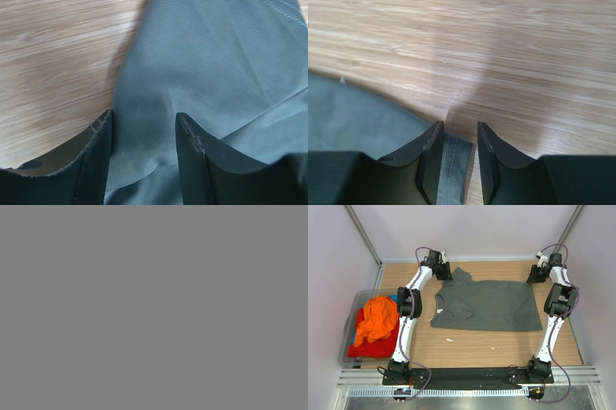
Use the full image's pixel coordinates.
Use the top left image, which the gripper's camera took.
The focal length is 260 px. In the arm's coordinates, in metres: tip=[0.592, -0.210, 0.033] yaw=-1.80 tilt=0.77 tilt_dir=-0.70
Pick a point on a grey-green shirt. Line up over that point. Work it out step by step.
Grey-green shirt: at (216, 42)
Where the gripper would land: (145, 113)
Error right in the image ≈ 0.049 m
Error up in the image ≈ 0.040 m
Image right, in the arm's axes = (cos(yaw), sin(yaw)) = (cos(-1.80), sin(-1.80)) = (-0.227, -0.974)
Image up, in the arm's axes = (-sin(yaw), cos(yaw)) = (0.974, -0.227)
Move = error right * image right + error up * image up = 0.049 * (-0.227, -0.974) + 0.040 * (0.974, -0.227) = (0.028, -0.057) m
New position = tip + move = (0.592, -0.210) + (0.028, -0.057) = (0.620, -0.267) m
Length of the move = sqrt(0.028^2 + (-0.057)^2) = 0.064 m
Already lined up (within 0.02 m)? 0.064 >= 0.02, so no
